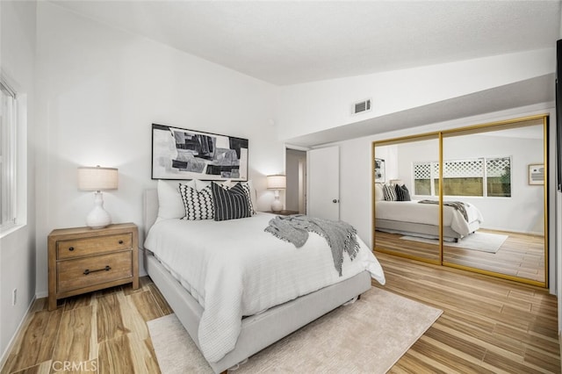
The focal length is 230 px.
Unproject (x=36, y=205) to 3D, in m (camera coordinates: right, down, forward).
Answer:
(-2.49, 0.19, 2.38)

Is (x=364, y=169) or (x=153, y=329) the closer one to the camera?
(x=153, y=329)

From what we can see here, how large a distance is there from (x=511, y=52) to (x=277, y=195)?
3.32 metres

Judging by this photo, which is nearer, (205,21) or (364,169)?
(205,21)

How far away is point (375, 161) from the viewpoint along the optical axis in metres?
4.15

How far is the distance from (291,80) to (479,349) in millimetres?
3996

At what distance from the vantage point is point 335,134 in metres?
4.14

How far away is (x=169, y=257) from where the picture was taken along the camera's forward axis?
212cm

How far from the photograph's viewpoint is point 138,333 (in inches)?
71.3

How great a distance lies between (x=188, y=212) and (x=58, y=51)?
2.21 meters

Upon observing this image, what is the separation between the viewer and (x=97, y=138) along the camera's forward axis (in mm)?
2719

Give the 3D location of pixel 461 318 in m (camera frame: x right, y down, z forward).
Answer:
(1.59, 1.15, 2.05)

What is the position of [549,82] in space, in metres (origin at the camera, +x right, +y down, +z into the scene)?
(2.47, -0.97, 2.15)

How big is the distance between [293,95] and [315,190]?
197 centimetres

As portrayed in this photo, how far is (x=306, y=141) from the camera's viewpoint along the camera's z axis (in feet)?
15.7

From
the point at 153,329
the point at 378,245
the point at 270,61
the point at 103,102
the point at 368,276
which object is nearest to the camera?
the point at 153,329

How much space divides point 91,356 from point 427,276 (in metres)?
3.49

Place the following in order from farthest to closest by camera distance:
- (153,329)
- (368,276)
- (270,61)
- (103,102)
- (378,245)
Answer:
(378,245), (270,61), (103,102), (368,276), (153,329)

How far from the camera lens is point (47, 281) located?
2.29 meters

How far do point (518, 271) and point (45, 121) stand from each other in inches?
222

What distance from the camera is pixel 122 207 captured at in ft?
9.40

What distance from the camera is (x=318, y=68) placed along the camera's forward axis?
129 inches
